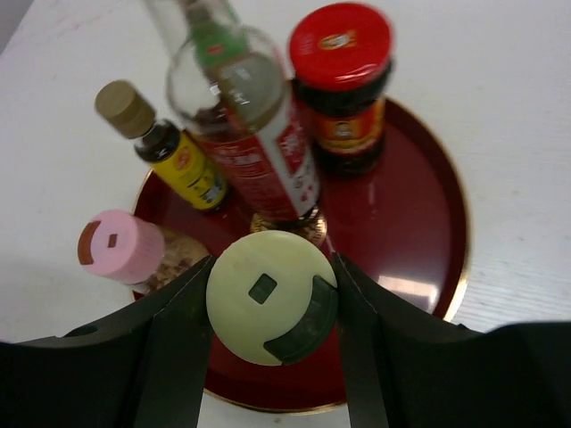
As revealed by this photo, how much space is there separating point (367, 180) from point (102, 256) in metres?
0.226

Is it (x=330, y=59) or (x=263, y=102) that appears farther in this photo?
(x=330, y=59)

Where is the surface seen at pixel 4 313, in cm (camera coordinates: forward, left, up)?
(36.2, 29.6, -10.1)

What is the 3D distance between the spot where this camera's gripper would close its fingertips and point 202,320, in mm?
45

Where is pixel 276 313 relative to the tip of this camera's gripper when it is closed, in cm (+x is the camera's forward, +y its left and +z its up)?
(-2.3, -0.1, -1.5)

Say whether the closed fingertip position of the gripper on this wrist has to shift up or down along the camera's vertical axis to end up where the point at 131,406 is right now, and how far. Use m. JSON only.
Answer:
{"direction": "down", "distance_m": 0.016}

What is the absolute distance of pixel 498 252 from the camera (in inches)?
11.17

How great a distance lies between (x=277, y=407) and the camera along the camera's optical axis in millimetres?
258

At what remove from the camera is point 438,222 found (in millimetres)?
297

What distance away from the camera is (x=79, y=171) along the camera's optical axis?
0.408 m

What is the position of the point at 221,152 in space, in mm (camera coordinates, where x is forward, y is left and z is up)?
(195, 36, 36)

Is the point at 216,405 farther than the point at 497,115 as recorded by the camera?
No

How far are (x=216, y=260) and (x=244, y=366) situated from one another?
7.35 inches

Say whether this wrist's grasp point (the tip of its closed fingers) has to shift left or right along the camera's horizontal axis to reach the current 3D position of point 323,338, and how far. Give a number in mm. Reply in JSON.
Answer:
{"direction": "right", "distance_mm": 18}

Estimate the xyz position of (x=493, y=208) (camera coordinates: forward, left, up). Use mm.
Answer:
(296, -176, 8)

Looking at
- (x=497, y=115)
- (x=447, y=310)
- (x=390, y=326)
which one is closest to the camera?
(x=390, y=326)

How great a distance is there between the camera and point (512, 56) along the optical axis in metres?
0.342

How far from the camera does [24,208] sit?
0.407 meters

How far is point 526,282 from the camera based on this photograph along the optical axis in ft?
0.891

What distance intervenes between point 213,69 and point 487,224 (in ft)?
0.829

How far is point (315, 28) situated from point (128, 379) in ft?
0.737

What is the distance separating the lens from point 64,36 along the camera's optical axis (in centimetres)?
50.5

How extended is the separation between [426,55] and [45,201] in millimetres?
455

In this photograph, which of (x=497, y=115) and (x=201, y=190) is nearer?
(x=201, y=190)

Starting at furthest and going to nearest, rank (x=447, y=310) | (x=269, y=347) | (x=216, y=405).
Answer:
(x=216, y=405)
(x=447, y=310)
(x=269, y=347)

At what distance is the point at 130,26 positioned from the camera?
0.480 m

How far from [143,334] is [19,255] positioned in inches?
16.23
